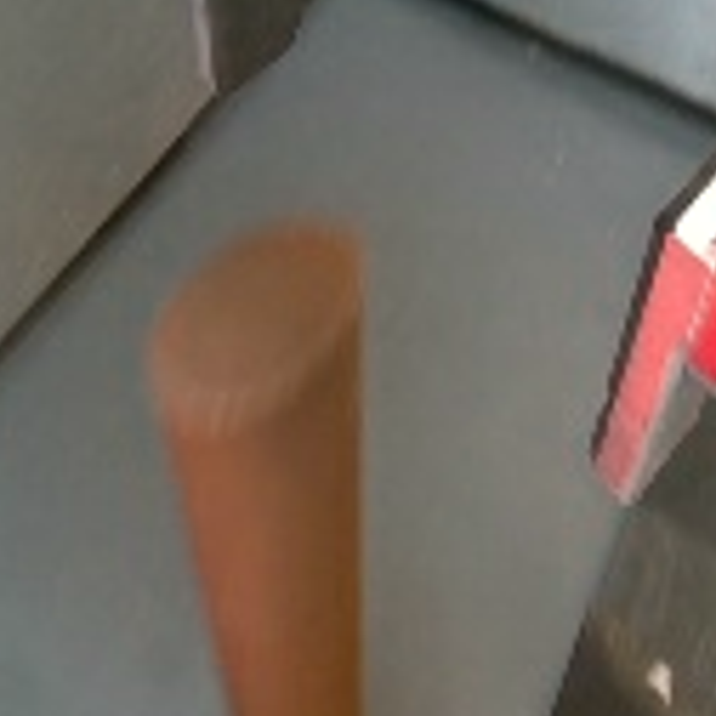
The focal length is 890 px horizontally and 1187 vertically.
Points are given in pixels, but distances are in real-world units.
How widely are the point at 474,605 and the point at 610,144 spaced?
0.172 metres

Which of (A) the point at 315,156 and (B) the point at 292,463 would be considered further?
(A) the point at 315,156

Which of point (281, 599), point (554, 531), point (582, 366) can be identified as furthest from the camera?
point (582, 366)

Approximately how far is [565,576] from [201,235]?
0.168 m

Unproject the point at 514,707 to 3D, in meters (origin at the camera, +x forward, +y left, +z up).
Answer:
(0.256, -0.045, -0.076)

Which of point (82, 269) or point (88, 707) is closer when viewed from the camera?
point (88, 707)

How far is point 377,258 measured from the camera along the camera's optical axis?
341mm

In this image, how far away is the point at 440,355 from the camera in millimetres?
318

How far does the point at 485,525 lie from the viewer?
0.285 meters

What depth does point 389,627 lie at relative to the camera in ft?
0.879

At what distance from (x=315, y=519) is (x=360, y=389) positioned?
1.7 centimetres

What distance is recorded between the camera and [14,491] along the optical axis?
0.292 metres

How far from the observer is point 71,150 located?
0.333 meters

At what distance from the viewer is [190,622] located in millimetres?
270

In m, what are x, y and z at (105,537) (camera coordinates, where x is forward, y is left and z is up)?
(0.284, 0.081, -0.043)

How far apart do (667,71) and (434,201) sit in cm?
11.0

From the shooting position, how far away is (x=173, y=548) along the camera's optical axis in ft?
0.923

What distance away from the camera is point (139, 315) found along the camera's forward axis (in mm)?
328

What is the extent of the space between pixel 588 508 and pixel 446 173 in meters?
0.126

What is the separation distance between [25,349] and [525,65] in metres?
0.228

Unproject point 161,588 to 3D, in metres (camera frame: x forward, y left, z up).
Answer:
(0.275, 0.061, -0.054)

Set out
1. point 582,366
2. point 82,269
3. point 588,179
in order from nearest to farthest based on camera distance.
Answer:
point 582,366 < point 82,269 < point 588,179

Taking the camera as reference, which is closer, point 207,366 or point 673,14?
point 207,366
